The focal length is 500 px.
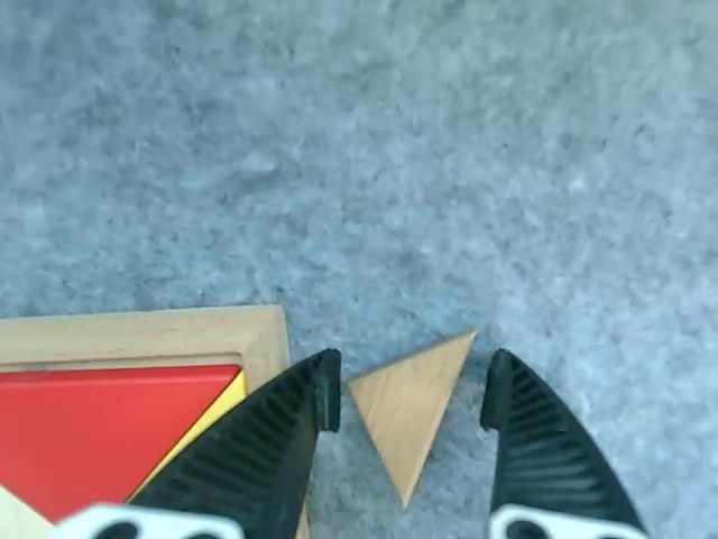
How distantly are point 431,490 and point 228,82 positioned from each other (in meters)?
0.113

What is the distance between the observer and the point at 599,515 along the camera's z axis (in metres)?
0.078

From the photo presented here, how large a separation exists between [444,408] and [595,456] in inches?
1.47

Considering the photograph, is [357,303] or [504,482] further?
[357,303]

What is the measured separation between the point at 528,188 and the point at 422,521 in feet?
0.297

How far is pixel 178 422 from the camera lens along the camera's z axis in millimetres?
126

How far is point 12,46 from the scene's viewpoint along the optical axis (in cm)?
11.9

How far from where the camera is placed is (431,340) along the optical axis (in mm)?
126

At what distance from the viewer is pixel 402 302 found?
0.125 m

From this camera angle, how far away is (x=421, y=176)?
118mm

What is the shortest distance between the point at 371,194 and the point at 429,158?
1.6 centimetres

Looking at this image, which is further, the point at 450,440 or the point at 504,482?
the point at 450,440

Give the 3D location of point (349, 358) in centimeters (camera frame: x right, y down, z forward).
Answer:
(-0.6, 2.3, 12.9)

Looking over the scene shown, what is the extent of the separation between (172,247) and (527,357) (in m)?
0.092

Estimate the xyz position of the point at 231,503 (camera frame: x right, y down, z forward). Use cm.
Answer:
(-2.2, 3.6, 7.8)

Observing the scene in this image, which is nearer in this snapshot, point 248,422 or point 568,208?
point 248,422

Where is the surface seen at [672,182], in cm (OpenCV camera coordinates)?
(6.7, -2.0, 11.4)

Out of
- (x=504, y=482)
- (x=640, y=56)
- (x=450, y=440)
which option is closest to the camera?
(x=504, y=482)

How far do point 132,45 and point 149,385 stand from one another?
80mm

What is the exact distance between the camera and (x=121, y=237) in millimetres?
127

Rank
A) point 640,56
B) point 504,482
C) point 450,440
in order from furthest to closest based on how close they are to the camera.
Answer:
point 450,440 → point 640,56 → point 504,482

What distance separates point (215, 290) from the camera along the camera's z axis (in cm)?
12.8

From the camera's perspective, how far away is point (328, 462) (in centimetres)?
13.5
